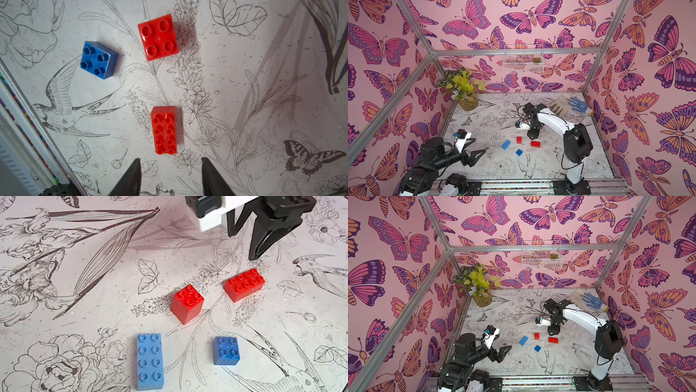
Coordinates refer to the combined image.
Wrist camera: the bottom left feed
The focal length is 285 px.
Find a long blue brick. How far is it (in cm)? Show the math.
Pixel: (149, 362)
Edges: (149, 333), (151, 389)
Apparent size = √((151 - 149)² + (389 - 333)²) = 56 px
Actual size ≈ 6.6 cm
Depth = focal length · actual size / apparent size = 285 · 6.6 / 56 = 33.6 cm
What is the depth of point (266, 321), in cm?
45.6
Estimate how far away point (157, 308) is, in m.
0.425
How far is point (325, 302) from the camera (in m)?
0.510
